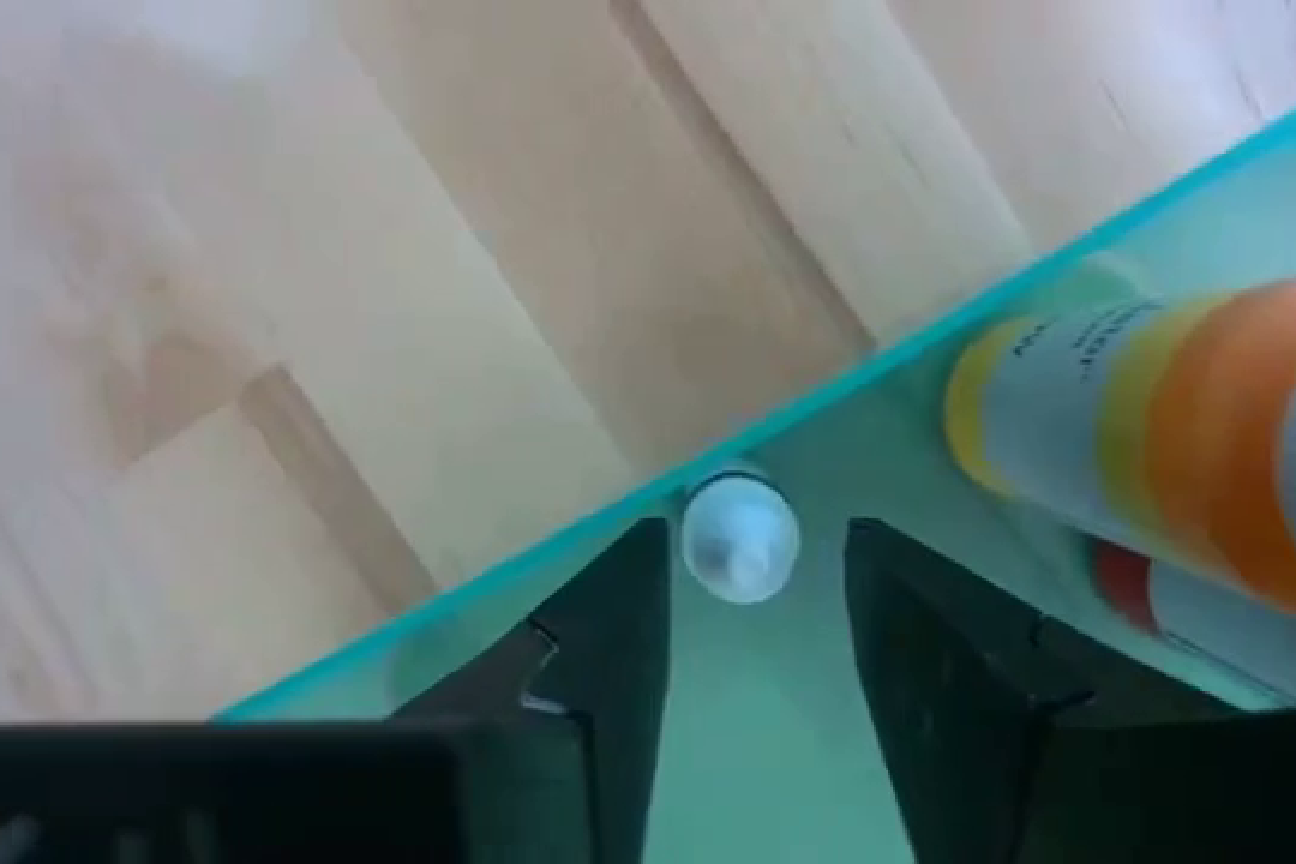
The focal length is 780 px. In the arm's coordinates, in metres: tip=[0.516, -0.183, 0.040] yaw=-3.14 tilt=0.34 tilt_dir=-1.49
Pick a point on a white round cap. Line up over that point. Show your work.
White round cap: pixel (740, 538)
Spot straight below the gripper: (778, 564)
Error right in the picture ≈ -0.005 m
Error up in the picture ≈ 0.004 m
Picture right, in the arm's axes = (cos(yaw), sin(yaw)) = (cos(-3.14), sin(-3.14)) = (-1.000, -0.002)
Picture up, in the arm's axes = (-sin(yaw), cos(yaw)) = (0.002, -1.000)
Move = error right × picture right + error up × picture up = -0.005 × (-1.000, -0.002) + 0.004 × (0.002, -1.000) = (0.005, -0.004) m
Goal = tip + move = (0.516, -0.183) + (0.005, -0.004) = (0.521, -0.187) m
Length of the move = √(0.005² + (-0.004)²) = 0.006 m
Lined up already (within 0.02 m)? 0.006 < 0.02, so yes
